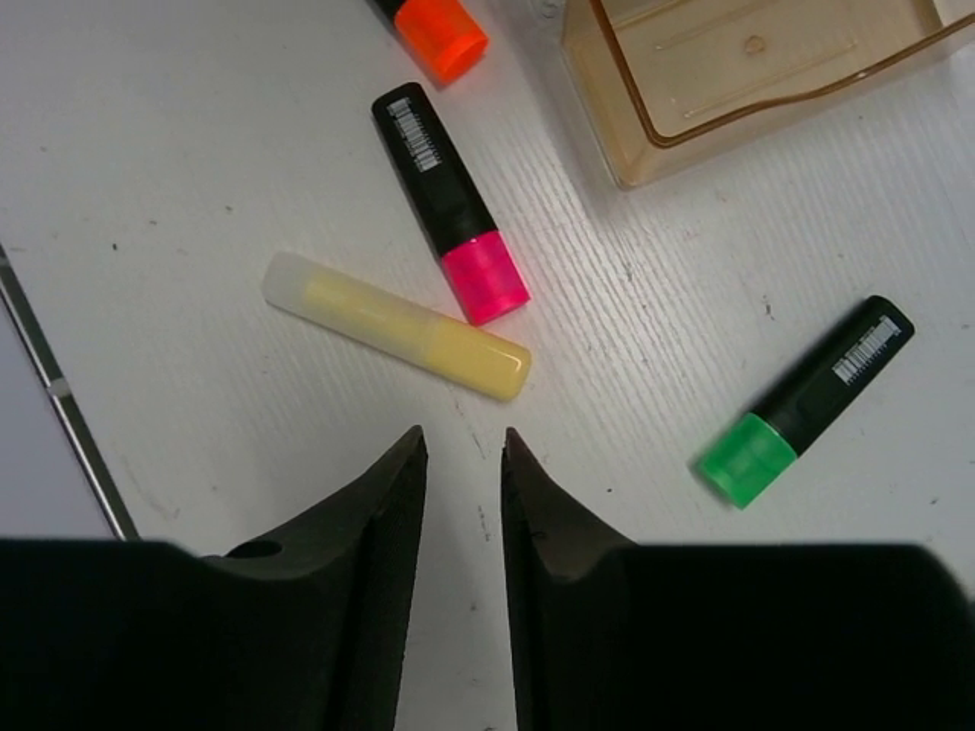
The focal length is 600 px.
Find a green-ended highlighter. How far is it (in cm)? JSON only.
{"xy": [780, 427], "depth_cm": 24.2}
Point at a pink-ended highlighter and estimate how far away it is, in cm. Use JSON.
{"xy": [448, 204], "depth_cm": 24.5}
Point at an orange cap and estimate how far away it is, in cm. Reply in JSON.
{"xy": [437, 29], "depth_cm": 24.2}
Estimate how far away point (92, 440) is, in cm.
26.6
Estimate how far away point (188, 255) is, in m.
0.263
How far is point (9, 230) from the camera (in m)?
0.265
